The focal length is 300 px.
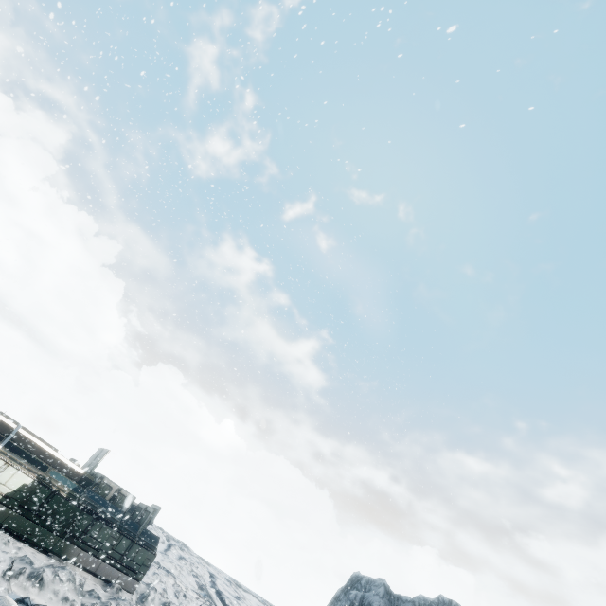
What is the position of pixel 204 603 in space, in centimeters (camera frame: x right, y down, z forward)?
(-1092, 3318, 3344)

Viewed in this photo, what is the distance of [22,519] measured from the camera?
19.9m

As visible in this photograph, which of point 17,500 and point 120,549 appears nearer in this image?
point 17,500

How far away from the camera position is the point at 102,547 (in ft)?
73.1

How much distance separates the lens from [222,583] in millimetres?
46219

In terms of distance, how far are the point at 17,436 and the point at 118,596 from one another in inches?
537

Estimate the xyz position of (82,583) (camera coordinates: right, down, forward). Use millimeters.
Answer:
(-13657, 17416, 18797)

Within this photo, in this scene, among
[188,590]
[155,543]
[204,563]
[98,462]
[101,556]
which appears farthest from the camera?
[204,563]

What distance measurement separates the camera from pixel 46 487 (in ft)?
69.1

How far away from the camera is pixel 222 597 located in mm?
39594

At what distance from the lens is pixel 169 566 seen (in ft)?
119

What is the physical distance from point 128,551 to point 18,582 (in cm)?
875

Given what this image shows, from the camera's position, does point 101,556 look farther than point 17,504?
Yes

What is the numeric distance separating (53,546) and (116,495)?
4.92 meters

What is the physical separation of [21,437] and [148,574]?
18964 mm

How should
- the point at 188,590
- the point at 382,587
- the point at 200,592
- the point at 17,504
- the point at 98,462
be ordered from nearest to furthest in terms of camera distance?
the point at 17,504, the point at 98,462, the point at 382,587, the point at 188,590, the point at 200,592

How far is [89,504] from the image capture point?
22.1 metres

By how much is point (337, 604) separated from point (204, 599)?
49.2ft

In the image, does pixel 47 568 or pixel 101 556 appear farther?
pixel 101 556

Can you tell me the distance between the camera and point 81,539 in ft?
70.9

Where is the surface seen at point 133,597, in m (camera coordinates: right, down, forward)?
(-12.65, 22.07, 22.67)

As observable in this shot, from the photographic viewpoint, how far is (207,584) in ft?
134

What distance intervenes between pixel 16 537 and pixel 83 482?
4.93 meters
